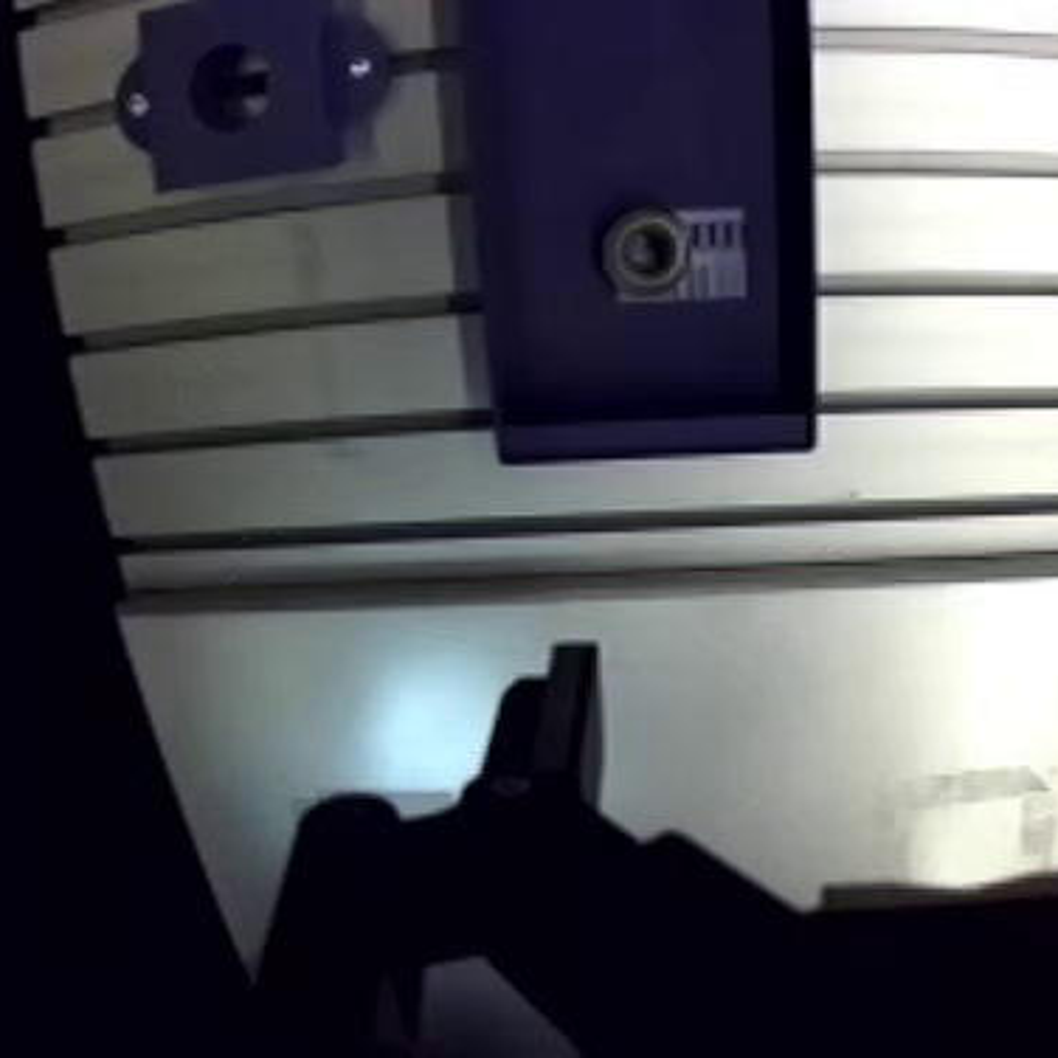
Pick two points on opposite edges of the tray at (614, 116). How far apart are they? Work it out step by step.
True size ≈ 12.7 cm
Opposite edges: (477, 232), (811, 226)
Size in the image = √((811 − 477)² + (232 − 226)²) = 334 px
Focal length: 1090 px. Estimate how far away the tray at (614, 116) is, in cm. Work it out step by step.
Depth = focal length × true size ÷ size in the image = 1090 × 12.7 ÷ 334 = 41.4 cm
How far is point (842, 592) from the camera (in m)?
0.472
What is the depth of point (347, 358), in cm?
43.4
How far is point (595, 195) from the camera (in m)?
0.401
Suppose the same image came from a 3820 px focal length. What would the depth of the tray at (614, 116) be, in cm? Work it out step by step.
Depth = focal length × true size ÷ size in the image = 3820 × 12.7 ÷ 334 = 145.3 cm
